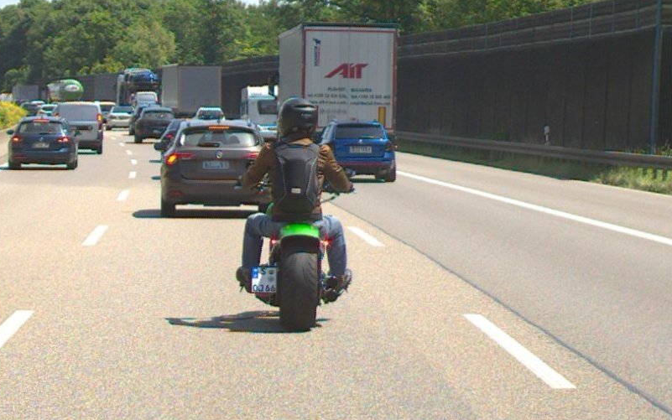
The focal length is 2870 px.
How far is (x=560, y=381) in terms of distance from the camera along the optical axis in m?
17.1

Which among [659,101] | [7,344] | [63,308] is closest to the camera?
[7,344]

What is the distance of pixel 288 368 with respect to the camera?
58.3 ft

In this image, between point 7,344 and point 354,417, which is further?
point 7,344

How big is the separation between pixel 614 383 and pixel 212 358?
2.84m

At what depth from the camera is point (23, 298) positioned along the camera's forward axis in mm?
23991

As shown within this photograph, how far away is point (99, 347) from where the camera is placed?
1922 cm

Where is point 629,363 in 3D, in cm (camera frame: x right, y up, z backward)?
(188, -97, -1844)

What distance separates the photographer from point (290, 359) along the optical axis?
18.5 meters

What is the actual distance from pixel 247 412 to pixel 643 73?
211ft

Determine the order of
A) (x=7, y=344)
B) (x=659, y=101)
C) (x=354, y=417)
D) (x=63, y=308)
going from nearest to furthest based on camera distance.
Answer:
(x=354, y=417) → (x=7, y=344) → (x=63, y=308) → (x=659, y=101)

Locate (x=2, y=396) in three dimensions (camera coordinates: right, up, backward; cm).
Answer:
(-184, -102, -1589)

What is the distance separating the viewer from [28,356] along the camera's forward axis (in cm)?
1842

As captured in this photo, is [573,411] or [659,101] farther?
[659,101]

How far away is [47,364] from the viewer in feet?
58.3

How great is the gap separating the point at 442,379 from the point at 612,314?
20.0ft

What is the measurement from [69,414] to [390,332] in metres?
5.94

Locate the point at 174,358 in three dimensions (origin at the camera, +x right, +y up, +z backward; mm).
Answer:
(-1037, -944, -18377)

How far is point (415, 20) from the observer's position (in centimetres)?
7712

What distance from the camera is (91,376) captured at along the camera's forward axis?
16998mm

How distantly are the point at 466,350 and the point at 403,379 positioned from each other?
2176 millimetres

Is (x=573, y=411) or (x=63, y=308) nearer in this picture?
(x=573, y=411)

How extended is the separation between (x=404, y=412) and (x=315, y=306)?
4306 millimetres
